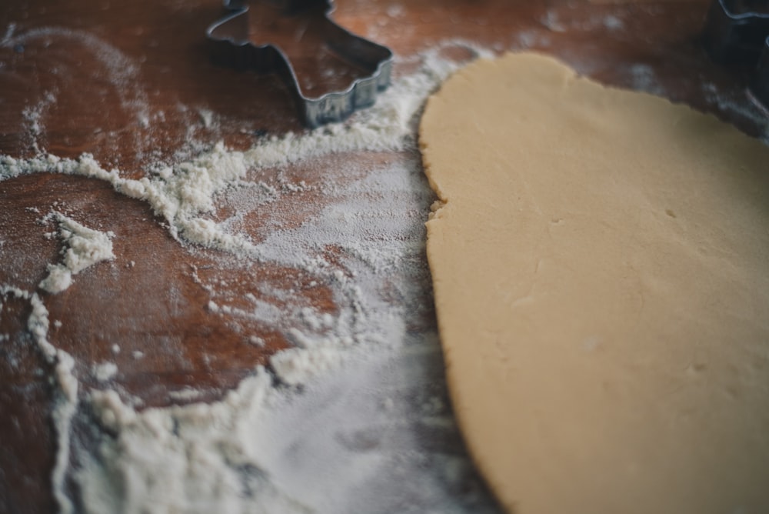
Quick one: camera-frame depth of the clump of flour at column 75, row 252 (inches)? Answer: I'd estimate 13 inches.
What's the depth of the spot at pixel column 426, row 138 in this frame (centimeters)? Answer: About 36 centimeters from the camera.
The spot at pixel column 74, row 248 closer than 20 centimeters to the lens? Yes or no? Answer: no
